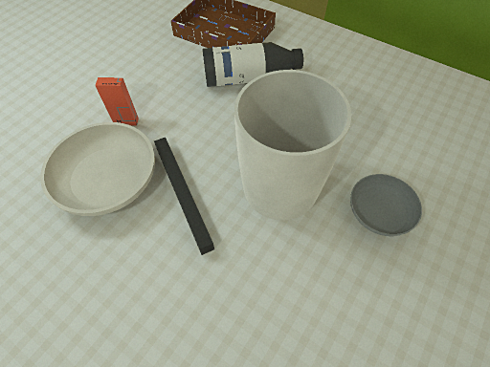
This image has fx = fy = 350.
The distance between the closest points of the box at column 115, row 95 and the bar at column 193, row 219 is 5 cm.
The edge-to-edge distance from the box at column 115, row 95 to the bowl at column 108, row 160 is 2 cm.
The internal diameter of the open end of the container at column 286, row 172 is 10 cm.
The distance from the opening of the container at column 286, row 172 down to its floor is 14 cm.
